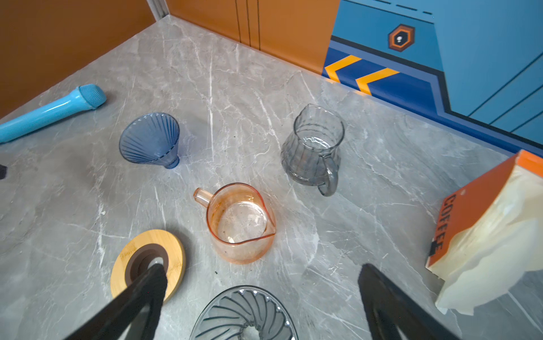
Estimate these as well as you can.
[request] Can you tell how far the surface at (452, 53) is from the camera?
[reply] 13.5 inches
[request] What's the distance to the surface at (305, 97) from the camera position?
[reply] 17.8 inches
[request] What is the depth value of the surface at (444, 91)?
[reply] 15.3 inches
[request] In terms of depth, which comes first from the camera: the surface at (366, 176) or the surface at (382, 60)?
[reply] the surface at (366, 176)
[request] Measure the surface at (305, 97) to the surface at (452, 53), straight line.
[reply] 10.6 inches
